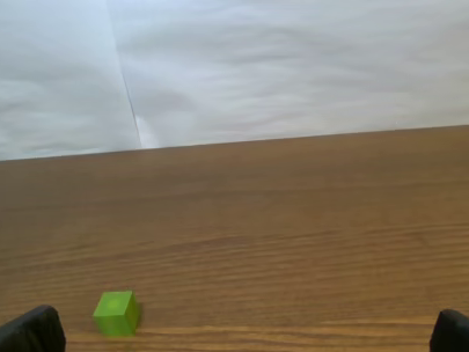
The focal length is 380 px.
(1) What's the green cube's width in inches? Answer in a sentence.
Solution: My estimate is 1.4 in.
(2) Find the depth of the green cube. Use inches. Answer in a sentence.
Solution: It's about 12.0 in away.
